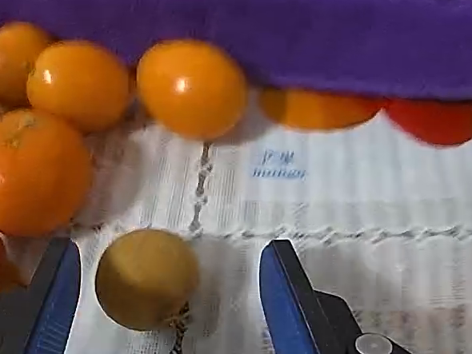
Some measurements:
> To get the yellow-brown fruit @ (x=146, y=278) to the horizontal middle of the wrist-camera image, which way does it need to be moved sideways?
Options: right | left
right
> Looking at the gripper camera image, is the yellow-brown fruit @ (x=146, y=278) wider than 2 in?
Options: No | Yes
No
